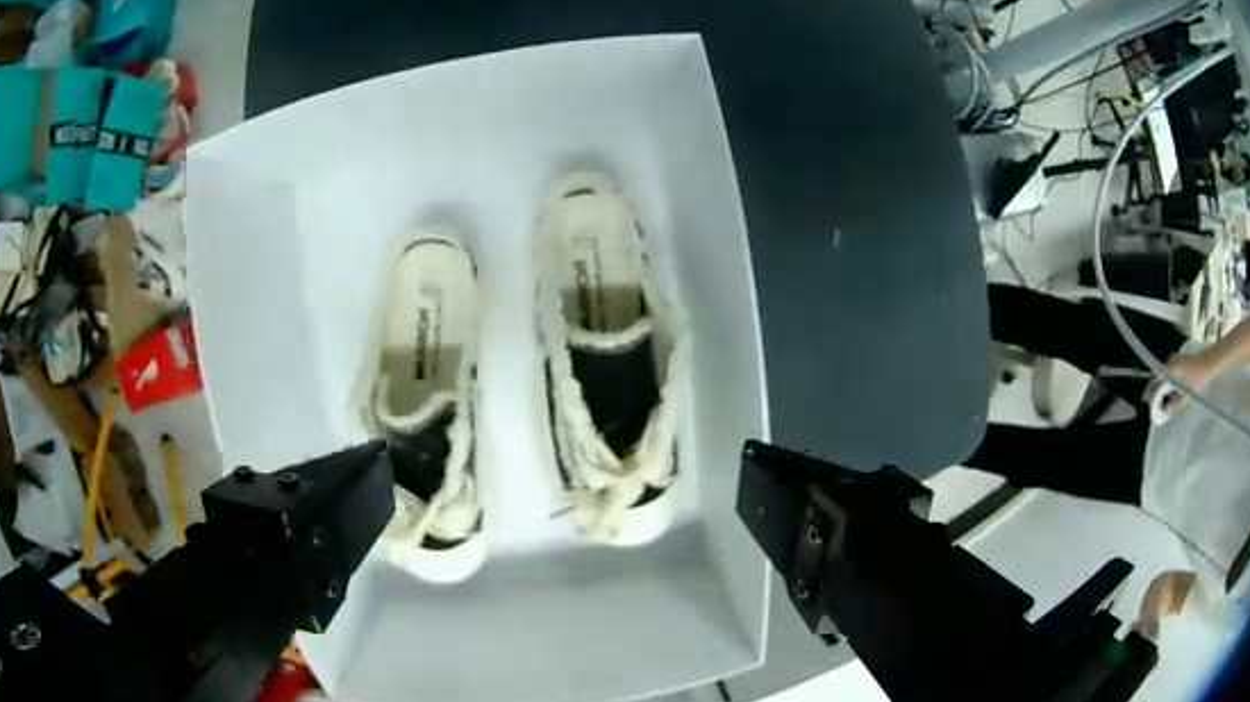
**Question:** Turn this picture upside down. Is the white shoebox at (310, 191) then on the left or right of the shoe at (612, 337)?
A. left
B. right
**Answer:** B

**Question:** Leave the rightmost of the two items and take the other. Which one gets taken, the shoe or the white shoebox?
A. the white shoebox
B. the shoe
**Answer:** A

